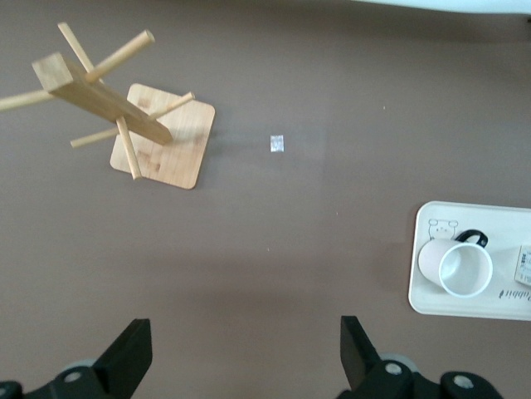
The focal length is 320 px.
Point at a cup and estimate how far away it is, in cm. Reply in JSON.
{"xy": [458, 265], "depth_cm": 62.9}
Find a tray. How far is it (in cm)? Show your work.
Location: (506, 299)
Opposite edges: (468, 316), (476, 205)
Apparent size = sqrt((476 - 468)^2 + (316 - 205)^2) = 111 px
True size ≈ 22.0 cm
Distance = focal length * true size / apparent size = 320 * 22.0 / 111 = 63.4 cm
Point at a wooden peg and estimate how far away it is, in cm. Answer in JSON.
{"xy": [122, 126], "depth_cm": 36.5}
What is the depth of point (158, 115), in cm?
46.3
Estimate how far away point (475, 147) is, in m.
0.62
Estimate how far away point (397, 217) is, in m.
0.62
